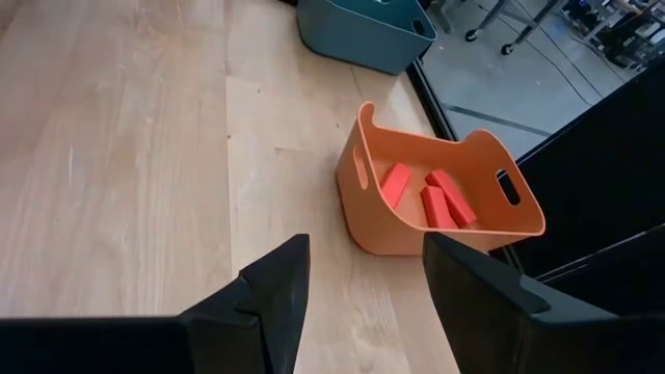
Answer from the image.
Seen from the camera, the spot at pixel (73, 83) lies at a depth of 29.1cm.
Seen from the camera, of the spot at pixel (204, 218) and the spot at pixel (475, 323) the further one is the spot at pixel (204, 218).
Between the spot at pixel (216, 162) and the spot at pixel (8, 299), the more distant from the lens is the spot at pixel (216, 162).
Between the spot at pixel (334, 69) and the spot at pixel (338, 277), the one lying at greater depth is the spot at pixel (334, 69).
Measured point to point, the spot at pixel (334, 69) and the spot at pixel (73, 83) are 31.0cm apart.
